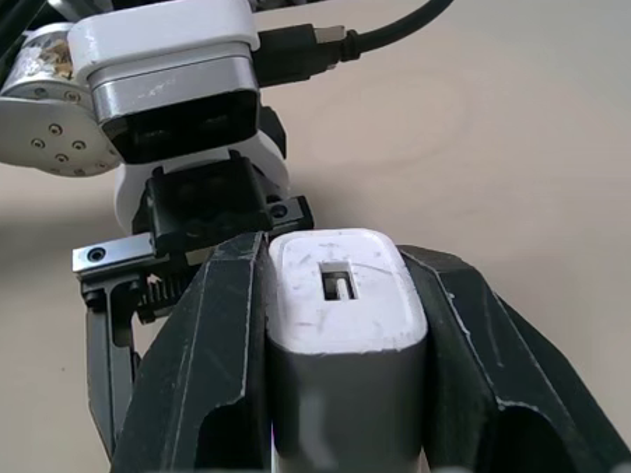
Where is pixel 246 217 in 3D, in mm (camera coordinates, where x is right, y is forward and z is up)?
(-22, 175, 6)

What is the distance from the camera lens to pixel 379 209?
0.895 ft

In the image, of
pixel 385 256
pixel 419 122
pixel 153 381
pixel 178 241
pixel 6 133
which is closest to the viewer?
pixel 153 381

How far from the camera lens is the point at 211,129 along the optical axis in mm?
160

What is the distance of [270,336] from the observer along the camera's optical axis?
73 mm

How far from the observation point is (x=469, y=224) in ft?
0.844

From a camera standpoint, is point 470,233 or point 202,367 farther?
point 470,233

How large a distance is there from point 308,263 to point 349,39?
3.90 inches

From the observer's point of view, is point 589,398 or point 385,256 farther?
point 385,256

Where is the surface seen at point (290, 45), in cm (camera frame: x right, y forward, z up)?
(-0.7, 15.6, 5.5)

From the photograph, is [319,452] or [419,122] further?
[419,122]

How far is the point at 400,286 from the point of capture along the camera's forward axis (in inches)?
3.17

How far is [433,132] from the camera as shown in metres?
0.338

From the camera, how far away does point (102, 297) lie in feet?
0.533

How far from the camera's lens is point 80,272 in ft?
0.526

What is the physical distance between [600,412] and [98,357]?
0.127 metres

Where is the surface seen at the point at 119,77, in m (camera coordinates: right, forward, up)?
(-0.046, 0.127, 0.038)

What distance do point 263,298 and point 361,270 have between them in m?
0.016

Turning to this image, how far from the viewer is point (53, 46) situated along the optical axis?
9.19 inches

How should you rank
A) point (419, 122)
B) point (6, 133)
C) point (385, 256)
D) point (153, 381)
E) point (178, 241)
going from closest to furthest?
point (153, 381)
point (385, 256)
point (178, 241)
point (6, 133)
point (419, 122)

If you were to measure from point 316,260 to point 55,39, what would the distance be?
211 millimetres

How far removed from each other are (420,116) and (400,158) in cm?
5.7

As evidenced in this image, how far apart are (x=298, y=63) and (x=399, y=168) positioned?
0.503 ft
